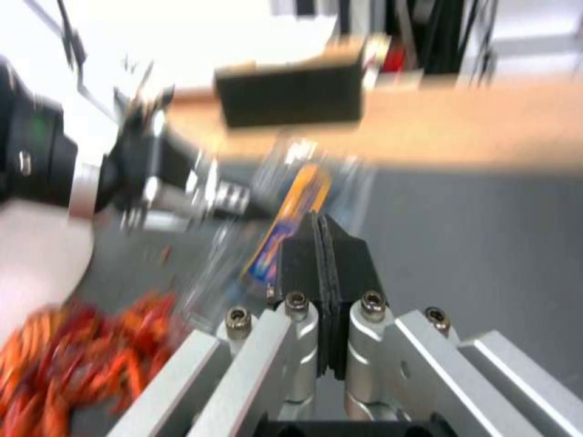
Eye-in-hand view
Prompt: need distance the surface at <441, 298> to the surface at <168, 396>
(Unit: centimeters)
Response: 21.2 centimeters

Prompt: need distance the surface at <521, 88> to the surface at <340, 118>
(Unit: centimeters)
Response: 28.5 centimeters

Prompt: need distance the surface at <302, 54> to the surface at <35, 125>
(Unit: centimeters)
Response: 33.7 centimeters

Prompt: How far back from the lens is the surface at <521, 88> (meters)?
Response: 0.454 meters

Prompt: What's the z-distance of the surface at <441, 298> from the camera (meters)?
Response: 0.223 meters

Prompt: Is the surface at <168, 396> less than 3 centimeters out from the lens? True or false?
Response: false

